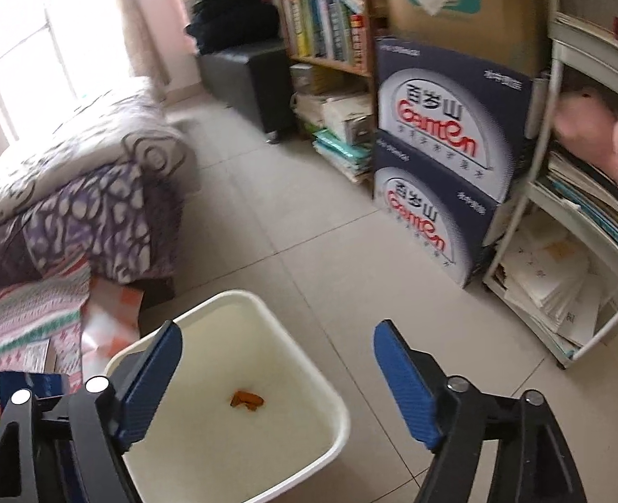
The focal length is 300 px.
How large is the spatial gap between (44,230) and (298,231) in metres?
0.62

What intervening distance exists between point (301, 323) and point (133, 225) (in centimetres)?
38.3

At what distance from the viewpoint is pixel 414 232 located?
0.71 m

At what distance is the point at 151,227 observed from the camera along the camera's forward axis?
492 millimetres

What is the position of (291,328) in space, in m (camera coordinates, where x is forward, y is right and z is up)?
(0.598, -0.036, -0.160)

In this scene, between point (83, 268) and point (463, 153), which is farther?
point (463, 153)

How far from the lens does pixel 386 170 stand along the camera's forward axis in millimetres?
705

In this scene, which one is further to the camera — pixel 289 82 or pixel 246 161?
pixel 246 161

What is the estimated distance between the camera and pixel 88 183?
423 mm

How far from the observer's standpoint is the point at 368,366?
1.729ft

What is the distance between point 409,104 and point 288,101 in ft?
2.11

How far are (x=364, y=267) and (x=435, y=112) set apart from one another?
15.04 inches

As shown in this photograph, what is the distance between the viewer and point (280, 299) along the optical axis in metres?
0.65

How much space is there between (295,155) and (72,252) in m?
0.85

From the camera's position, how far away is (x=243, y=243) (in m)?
0.78

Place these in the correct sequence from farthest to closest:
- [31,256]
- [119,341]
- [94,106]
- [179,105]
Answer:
1. [179,105]
2. [94,106]
3. [31,256]
4. [119,341]

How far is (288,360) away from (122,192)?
407mm

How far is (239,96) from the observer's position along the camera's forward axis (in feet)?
3.92

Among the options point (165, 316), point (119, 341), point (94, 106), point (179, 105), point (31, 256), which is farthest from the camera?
point (179, 105)

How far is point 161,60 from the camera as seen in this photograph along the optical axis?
174.0 centimetres

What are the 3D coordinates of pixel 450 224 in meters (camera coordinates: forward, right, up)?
(0.571, 0.300, 0.056)

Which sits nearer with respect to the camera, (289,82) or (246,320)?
(246,320)

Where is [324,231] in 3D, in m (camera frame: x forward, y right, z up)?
(0.786, 0.040, 0.053)
